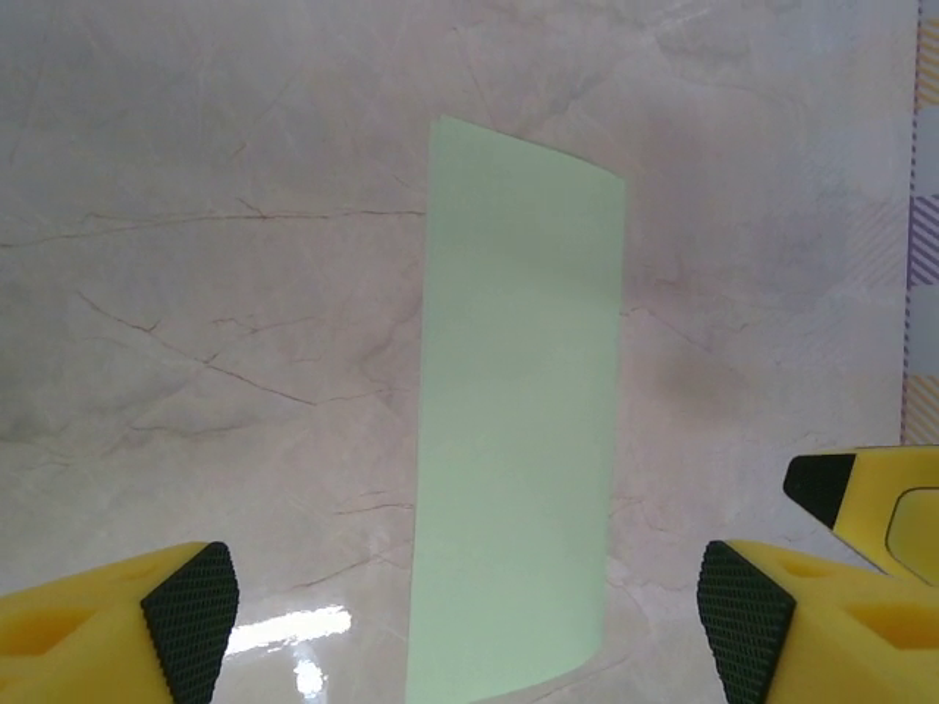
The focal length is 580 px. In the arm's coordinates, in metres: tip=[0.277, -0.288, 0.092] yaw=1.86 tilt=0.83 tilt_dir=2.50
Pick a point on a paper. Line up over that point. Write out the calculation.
Paper: at (517, 439)
Going straight down, the gripper lands at: (271, 491)
Offset right in the image ≈ 0.089 m
Offset up in the image ≈ 0.006 m
Image right, in the arm's axes = (cos(yaw), sin(yaw)) = (cos(1.86), sin(1.86)) = (-0.285, 0.958)
Image up, in the arm's axes = (-sin(yaw), cos(yaw)) = (-0.958, -0.285)
Move = offset right × image right + offset up × image up = 0.089 × (-0.285, 0.958) + 0.006 × (-0.958, -0.285) = (-0.031, 0.084) m
Target = tip + move = (0.277, -0.288) + (-0.031, 0.084) = (0.246, -0.204) m
Length of the move = √((-0.031)² + 0.084²) = 0.090 m
Lined up before moving (within 0.02 m)? 0.090 ≥ 0.02, so no
